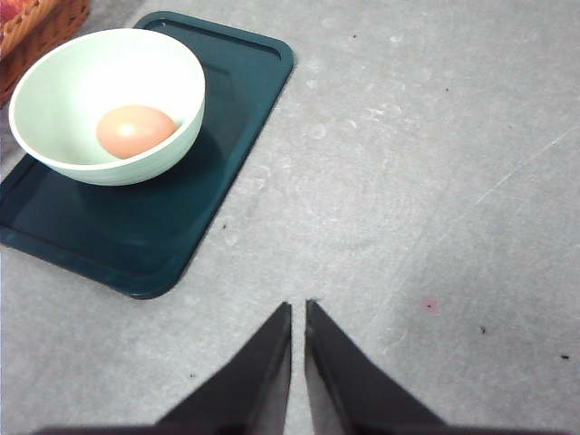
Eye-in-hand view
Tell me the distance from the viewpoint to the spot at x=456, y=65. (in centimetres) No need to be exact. 39 cm from the camera.
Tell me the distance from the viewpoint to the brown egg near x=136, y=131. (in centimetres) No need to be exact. 31 cm from the camera.
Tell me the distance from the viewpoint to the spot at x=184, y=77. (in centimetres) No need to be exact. 32 cm from the camera.
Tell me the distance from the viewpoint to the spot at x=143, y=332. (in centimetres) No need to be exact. 27 cm from the camera.
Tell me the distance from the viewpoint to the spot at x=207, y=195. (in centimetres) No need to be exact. 32 cm from the camera.
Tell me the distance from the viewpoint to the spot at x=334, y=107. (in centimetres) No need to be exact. 37 cm from the camera.
